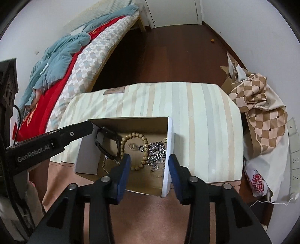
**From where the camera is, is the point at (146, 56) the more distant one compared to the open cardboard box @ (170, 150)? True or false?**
True.

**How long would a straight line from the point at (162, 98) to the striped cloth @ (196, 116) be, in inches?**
Around 3.7 in, point to point.

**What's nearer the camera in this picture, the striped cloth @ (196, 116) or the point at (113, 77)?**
The striped cloth @ (196, 116), I think.

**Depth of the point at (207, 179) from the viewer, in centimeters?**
Somewhere near 18.0 cm.

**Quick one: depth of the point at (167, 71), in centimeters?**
The point at (167, 71) sits about 92.1 cm away.

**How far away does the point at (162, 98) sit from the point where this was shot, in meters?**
That's 0.274 m.

